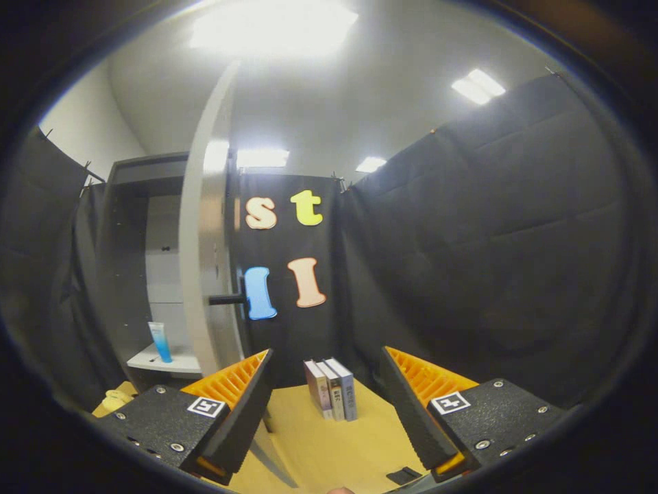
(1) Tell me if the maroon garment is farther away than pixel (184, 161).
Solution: No maroon garment in this image
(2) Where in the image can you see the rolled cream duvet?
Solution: Not in frame
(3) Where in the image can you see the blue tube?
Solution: (160, 342)
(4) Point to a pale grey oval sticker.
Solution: No pale grey oval sticker visible
